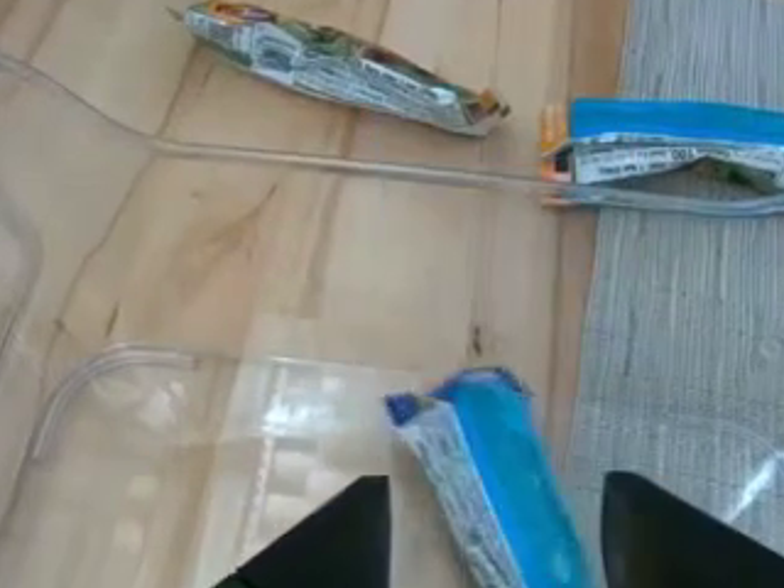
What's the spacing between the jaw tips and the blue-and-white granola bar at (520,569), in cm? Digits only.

9.9

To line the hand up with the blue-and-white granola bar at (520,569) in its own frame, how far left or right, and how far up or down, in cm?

1.3 to the right / 6.1 down

